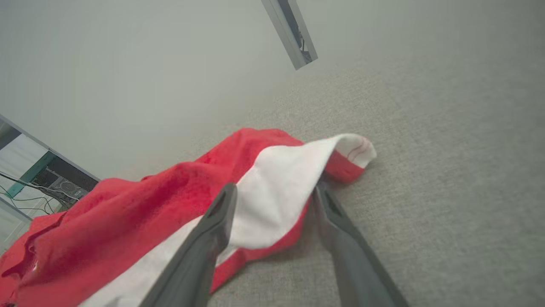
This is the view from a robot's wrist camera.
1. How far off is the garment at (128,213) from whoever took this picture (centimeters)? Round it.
Around 13 centimeters.
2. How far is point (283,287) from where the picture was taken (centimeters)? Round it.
About 12 centimeters.
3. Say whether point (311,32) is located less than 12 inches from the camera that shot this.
nope
